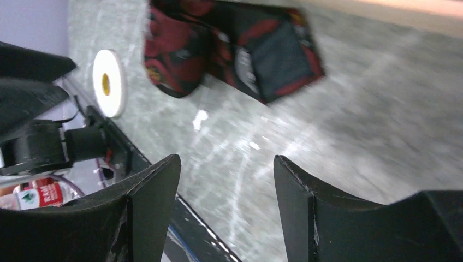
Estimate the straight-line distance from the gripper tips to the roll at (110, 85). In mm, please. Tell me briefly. The roll at (110, 85) sits 364 millimetres from the gripper's fingertips.
